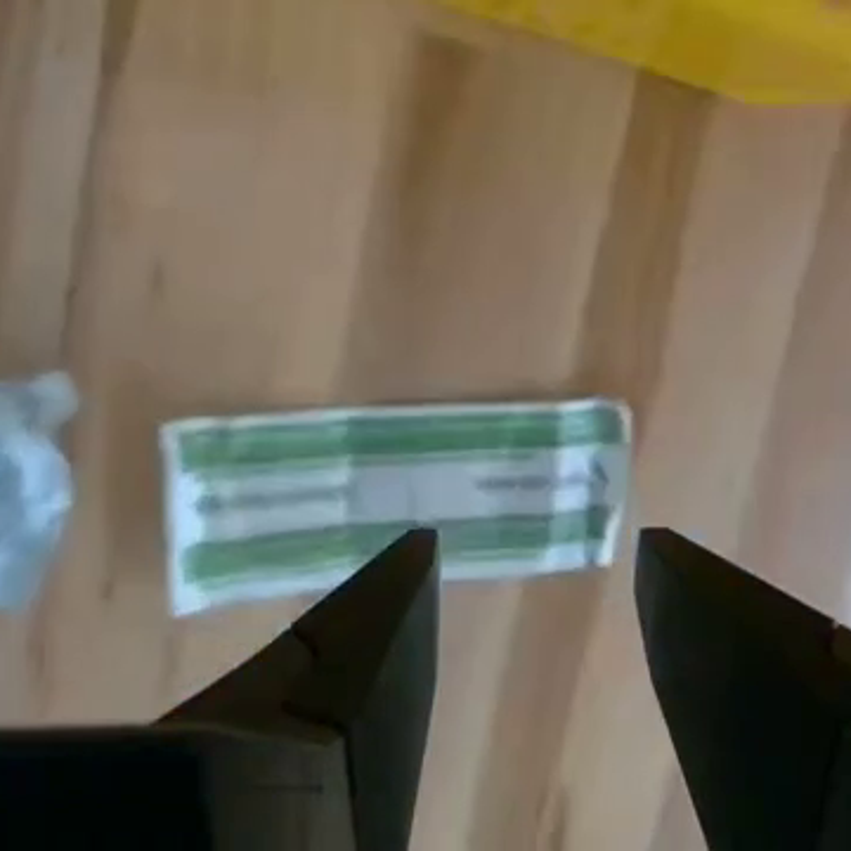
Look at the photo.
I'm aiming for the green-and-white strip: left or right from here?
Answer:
Left
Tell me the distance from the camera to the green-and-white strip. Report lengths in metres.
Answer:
0.146 metres
